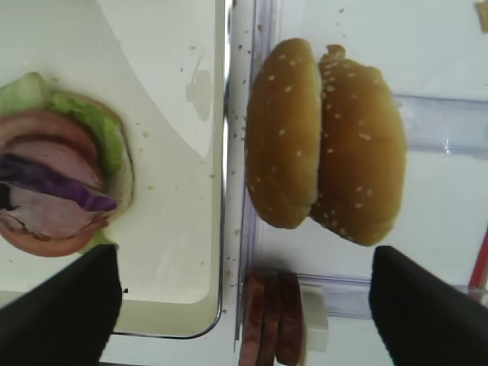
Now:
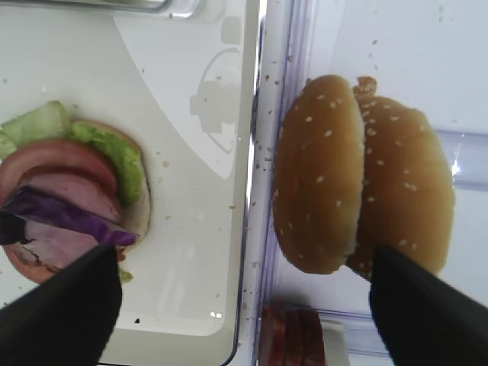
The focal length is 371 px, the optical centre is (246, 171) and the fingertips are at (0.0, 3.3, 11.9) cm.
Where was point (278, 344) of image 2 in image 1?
[258, 302]
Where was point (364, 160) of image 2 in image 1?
[321, 113]
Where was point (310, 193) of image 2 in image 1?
[274, 146]
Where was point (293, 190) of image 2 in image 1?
[260, 146]
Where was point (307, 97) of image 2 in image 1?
[271, 58]
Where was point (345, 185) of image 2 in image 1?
[304, 136]
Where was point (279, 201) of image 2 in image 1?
[249, 159]
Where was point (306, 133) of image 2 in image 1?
[270, 91]
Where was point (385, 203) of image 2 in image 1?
[342, 153]
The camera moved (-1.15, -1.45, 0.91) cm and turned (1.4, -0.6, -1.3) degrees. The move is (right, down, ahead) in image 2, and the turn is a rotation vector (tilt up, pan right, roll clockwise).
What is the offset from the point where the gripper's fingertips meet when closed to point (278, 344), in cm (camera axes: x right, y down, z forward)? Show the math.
Match in image 1: (258, 302)
Lens distortion: small
Without the rotation = (258, 302) rotated by (-1.4, 0.6, 1.3) degrees = (259, 313)
Disparity in y = 313 - 344 = -31 px
Pixels from centre = 313 - 171 = 142 px
Depth = (focal length * move down - pixels from centre * move ahead) / disparity = (371 * (-1.45) - 142 * 0.91) / (-31) = (-537.95 - 129.22) / (-31) = -667.17 / (-31) = 21.5 cm
Right of the camera = (x - centre x) * depth / focal length = (278 - 246) * 21.5 / 371 = 1.9 cm
Down from the camera = (y - centre y) * depth / focal length = (344 - 171) * 21.5 / 371 = 10.0 cm
Offset = (right, down, depth) - fingertips = (1.9, 10.0, 21.5) - (0.0, 3.3, 11.9) = (1.9, 6.7, 9.6) cm
Is that point where the fingertips would close? no
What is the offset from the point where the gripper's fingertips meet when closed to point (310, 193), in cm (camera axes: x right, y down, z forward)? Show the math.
Match in image 1: (274, 146)
Lens distortion: small
Without the rotation = (274, 146) rotated by (-1.4, 0.6, 1.3) degrees = (278, 156)
Disparity in y = 156 - 193 = -37 px
Pixels from centre = 156 - 171 = -15 px
Depth = (focal length * move down - pixels from centre * move ahead) / disparity = (371 * (-1.45) - (-15) * 0.91) / (-37) = (-537.95 - (-13.65)) / (-37) = -524.3 / (-37) = 14.2 cm
Right of the camera = (x - centre x) * depth / focal length = (310 - 246) * 14.2 / 371 = 2.4 cm
Down from the camera = (y - centre y) * depth / focal length = (193 - 171) * 14.2 / 371 = 0.8 cm
Offset = (right, down, depth) - fingertips = (2.4, 0.8, 14.2) - (0.0, 3.3, 11.9) = (2.4, -2.5, 2.3) cm
Is that point where the fingertips would close? no
